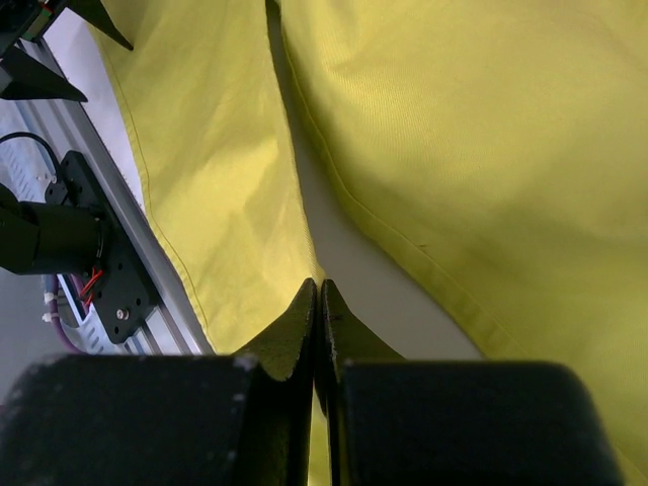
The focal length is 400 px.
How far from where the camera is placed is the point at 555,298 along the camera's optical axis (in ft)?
0.605

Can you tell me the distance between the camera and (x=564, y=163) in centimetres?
13.9

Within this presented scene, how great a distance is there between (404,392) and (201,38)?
1.141ft

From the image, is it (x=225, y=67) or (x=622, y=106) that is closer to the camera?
(x=622, y=106)

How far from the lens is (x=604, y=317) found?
176 millimetres

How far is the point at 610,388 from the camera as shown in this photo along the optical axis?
0.573ft

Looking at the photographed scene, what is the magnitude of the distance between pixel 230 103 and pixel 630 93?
23.6cm

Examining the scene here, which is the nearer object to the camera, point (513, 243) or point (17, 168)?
point (513, 243)

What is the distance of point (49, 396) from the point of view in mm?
32

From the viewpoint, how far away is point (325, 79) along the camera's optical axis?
0.612ft

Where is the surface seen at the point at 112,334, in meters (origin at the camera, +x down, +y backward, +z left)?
(0.083, -0.354, 0.191)

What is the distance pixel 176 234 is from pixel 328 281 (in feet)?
0.708

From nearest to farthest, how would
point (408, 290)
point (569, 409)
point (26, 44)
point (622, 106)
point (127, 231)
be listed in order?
point (569, 409) < point (622, 106) < point (408, 290) < point (127, 231) < point (26, 44)

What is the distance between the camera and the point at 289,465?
0.209 ft

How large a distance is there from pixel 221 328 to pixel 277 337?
0.207m

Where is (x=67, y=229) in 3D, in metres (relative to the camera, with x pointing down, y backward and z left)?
(-0.011, -0.332, 0.218)

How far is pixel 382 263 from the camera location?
23.1 cm

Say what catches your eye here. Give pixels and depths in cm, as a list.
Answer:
- leg (233, 203): 27.3 cm
